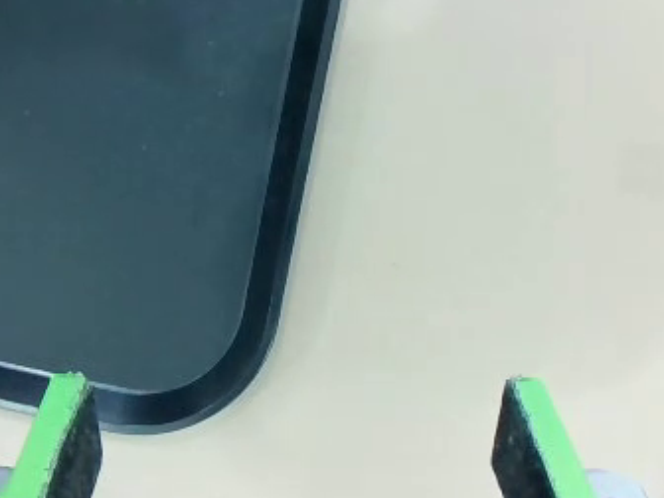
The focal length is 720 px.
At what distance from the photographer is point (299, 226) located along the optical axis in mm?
304

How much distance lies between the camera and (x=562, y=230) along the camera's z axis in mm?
321

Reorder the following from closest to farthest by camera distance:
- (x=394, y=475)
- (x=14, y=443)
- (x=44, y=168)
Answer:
(x=44, y=168), (x=14, y=443), (x=394, y=475)

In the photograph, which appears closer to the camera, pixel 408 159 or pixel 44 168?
pixel 44 168

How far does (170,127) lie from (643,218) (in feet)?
0.740

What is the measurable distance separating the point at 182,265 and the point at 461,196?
0.409 feet

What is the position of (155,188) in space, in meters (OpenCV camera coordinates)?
(-0.073, -0.024, 0.287)

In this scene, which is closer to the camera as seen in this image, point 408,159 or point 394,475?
point 408,159

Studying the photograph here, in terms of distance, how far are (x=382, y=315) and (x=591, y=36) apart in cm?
16.1

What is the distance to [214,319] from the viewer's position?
0.300 meters

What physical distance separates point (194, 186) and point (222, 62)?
53 millimetres

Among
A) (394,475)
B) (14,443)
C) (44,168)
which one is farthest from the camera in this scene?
(394,475)

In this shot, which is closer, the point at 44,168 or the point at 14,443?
the point at 44,168

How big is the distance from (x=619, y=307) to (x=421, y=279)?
4.13 inches

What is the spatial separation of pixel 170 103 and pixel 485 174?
14.0cm

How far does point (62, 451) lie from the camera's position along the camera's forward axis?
0.113 m

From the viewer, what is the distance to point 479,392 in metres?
0.330

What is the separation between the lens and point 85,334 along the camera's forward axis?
29.3cm

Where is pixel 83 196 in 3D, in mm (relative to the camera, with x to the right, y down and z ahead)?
(-103, -21, 283)

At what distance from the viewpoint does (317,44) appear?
0.906ft

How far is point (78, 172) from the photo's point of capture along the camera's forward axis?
11.08 inches

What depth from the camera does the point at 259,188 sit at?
11.54 inches

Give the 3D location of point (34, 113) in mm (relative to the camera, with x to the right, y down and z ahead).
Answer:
(-124, -55, 275)
